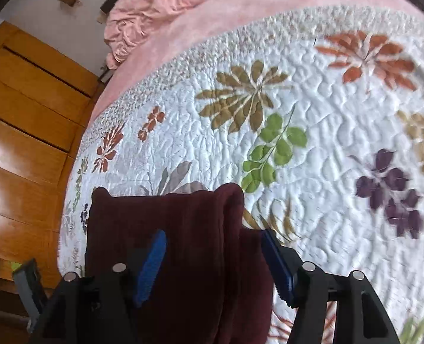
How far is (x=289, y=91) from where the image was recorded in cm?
19.6

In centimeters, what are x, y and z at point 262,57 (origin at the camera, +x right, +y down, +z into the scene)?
(8.0, -18.6, 24.3)

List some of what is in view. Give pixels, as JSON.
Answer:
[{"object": "pink blanket", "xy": [159, 18]}, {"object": "pants", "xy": [177, 249]}]

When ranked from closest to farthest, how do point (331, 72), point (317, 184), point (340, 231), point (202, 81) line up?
point (340, 231)
point (317, 184)
point (331, 72)
point (202, 81)

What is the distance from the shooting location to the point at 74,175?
0.594m

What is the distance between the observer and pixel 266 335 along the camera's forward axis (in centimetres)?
11.2

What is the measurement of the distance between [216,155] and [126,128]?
0.296m

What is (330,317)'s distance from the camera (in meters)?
0.093

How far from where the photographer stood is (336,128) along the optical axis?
0.498ft

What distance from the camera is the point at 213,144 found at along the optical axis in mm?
233

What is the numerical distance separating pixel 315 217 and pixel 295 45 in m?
0.258

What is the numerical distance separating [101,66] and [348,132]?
205.8cm

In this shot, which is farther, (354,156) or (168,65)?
(168,65)

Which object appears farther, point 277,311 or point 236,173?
point 236,173

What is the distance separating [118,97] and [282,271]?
27.71 inches

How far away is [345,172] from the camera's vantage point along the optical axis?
136 millimetres

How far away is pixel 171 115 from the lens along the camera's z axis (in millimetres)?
306

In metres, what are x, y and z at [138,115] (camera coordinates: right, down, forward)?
(-0.175, -0.137, 0.394)
